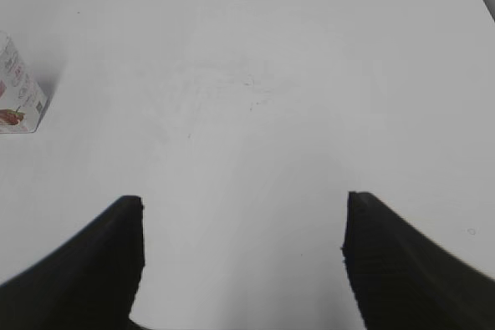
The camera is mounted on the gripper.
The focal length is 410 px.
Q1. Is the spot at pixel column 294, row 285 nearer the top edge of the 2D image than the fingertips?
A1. no

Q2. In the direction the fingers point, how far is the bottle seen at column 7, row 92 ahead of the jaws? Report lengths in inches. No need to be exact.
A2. 12

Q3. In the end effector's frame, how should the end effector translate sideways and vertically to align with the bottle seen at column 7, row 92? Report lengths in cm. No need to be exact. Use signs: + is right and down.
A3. -23, 5

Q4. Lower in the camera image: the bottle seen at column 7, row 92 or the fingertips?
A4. the fingertips

